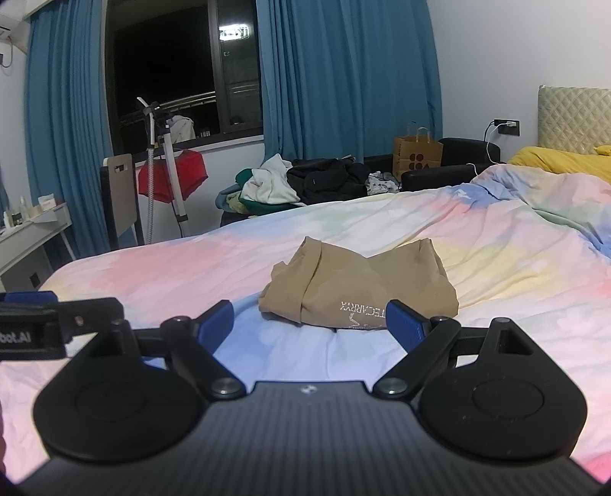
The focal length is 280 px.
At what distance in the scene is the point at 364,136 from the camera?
184.7 centimetres

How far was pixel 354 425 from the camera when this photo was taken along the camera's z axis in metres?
0.047

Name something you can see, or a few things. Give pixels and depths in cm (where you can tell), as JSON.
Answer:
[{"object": "desk", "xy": [29, 228]}, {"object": "tan garment", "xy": [356, 285], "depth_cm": 37.0}, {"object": "pastel bedspread", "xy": [516, 260], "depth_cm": 44.7}]

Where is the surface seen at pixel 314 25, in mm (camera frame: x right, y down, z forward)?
(21, -1431, 1495)

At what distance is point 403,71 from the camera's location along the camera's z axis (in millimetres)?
1733

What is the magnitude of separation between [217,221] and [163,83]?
1.184m

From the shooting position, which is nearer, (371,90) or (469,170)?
(469,170)

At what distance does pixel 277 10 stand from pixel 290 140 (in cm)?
92.2

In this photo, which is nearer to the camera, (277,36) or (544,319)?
(544,319)

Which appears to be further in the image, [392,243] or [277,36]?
[277,36]

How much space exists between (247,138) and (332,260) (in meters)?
1.545

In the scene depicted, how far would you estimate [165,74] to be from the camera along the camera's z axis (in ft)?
5.535

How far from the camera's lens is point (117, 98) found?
1.659 metres

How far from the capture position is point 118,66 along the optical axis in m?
1.543

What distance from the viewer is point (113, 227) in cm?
102.1

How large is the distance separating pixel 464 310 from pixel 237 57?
205.0 centimetres

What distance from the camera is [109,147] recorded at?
1594mm

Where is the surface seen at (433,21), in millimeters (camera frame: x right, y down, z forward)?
(938, -1686, 1544)
